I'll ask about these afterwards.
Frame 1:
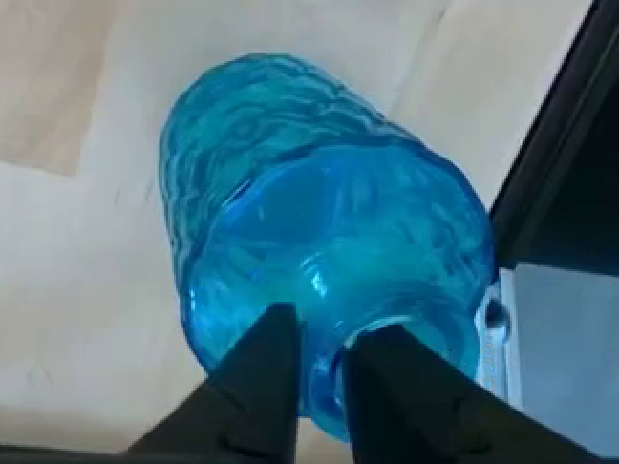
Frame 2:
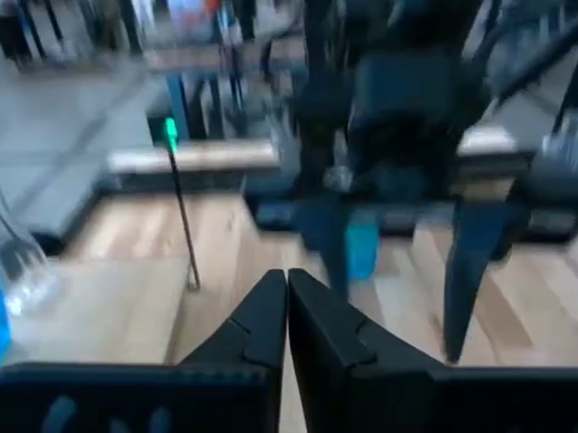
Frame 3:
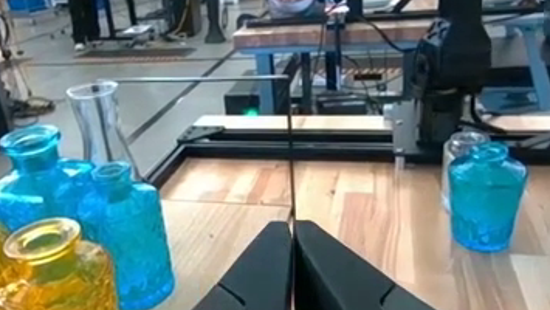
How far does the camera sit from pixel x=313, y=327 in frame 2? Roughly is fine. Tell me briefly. Pixel x=313, y=327 in frame 2 sits about 0.08 meters away.
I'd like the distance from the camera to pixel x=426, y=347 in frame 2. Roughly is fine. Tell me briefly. That's 0.38 meters.
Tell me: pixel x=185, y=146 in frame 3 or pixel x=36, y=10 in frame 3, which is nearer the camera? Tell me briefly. Going with pixel x=185, y=146 in frame 3.
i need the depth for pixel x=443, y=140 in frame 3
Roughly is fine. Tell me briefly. The camera is 0.67 meters from pixel x=443, y=140 in frame 3.
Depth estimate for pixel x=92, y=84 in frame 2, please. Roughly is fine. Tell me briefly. Roughly 4.09 meters.
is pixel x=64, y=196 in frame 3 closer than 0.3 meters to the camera No.
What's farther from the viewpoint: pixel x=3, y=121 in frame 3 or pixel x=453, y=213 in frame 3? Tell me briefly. Pixel x=3, y=121 in frame 3 is the farther one.
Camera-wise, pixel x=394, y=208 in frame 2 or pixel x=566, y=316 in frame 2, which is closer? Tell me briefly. Pixel x=394, y=208 in frame 2 is closest.
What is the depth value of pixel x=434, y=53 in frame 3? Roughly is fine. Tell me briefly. Approximately 0.61 meters.
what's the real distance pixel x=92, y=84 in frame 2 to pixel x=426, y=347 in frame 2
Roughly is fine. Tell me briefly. About 4.63 meters, straight-line.
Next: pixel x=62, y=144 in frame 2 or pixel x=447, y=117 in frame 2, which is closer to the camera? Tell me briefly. The closer one is pixel x=447, y=117 in frame 2.
